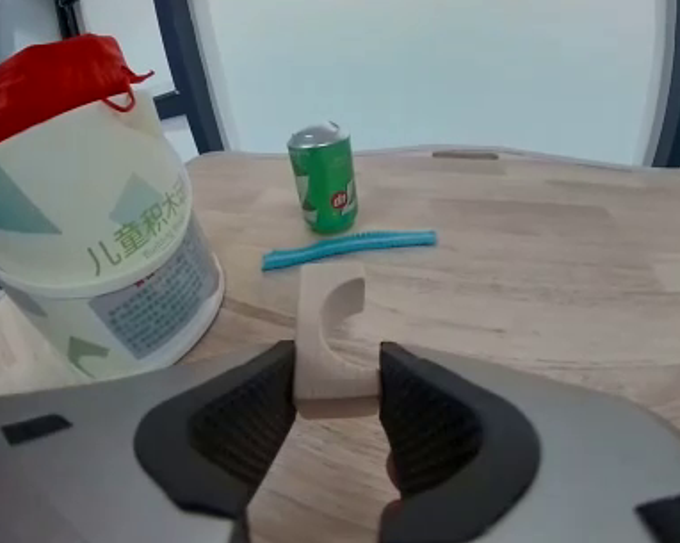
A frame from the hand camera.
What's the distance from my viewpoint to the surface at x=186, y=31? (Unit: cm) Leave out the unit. 63.4
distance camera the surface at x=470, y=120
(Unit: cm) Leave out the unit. 67.3
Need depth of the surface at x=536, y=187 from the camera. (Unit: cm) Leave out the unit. 32.3
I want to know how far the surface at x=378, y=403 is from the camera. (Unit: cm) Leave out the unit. 10.8
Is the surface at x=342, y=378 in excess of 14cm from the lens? no
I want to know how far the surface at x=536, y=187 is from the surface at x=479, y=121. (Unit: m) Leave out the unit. 0.493
